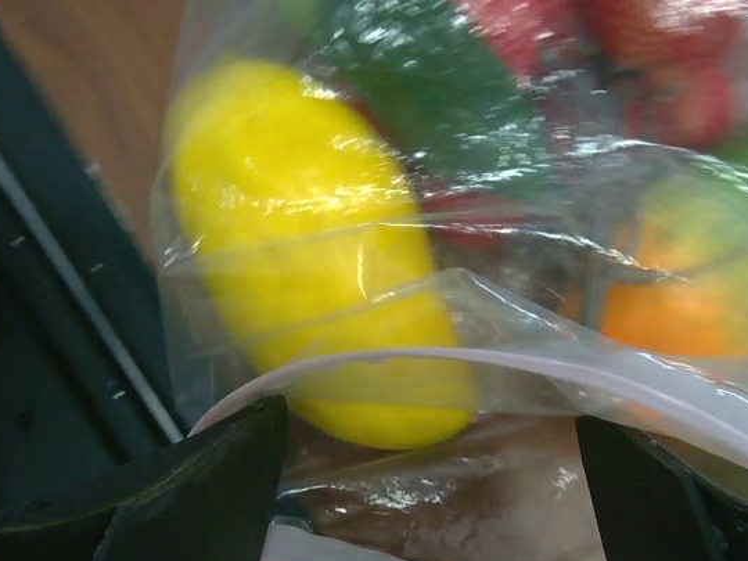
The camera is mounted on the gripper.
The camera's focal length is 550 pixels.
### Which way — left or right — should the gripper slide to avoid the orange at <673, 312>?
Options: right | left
left

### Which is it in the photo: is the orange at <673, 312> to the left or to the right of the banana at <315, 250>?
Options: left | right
right

